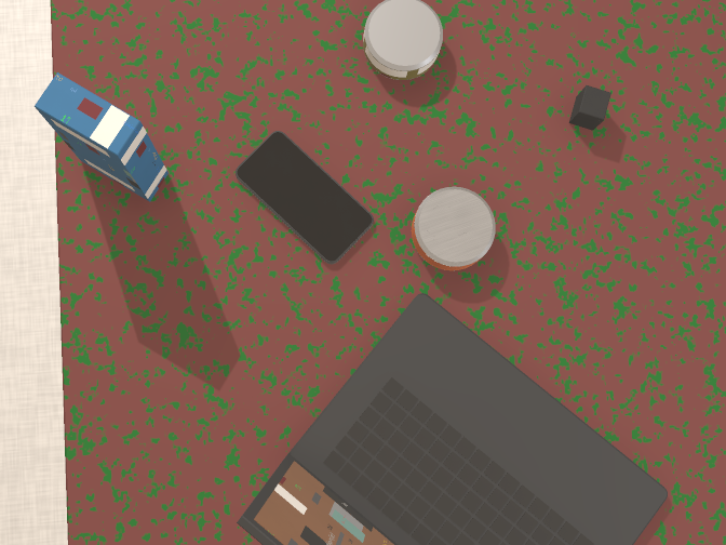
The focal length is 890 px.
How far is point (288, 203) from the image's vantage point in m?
0.95

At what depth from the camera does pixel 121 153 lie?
0.78 m

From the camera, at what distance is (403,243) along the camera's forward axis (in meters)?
0.96

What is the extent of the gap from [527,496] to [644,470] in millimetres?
125

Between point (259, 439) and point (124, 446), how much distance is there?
137mm

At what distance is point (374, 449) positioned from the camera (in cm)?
90.9

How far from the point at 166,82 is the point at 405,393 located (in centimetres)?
42.2

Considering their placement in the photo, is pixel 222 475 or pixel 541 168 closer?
pixel 222 475

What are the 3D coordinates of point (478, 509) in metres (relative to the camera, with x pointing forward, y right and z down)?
(0.908, 0.116, 0.240)

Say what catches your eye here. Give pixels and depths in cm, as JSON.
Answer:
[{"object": "box", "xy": [103, 136], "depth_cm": 77.9}, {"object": "can", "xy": [402, 38], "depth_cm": 95.9}, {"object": "phone", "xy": [304, 197], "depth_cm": 95.1}]

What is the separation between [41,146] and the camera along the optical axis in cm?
173.9

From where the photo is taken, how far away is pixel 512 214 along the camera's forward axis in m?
0.97

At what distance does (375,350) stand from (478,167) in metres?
0.23

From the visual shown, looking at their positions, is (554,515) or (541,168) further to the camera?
(541,168)

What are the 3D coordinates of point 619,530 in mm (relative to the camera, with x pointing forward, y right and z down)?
(915, 260, 261)

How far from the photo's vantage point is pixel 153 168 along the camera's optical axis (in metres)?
0.90

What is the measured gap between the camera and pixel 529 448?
92.2 centimetres
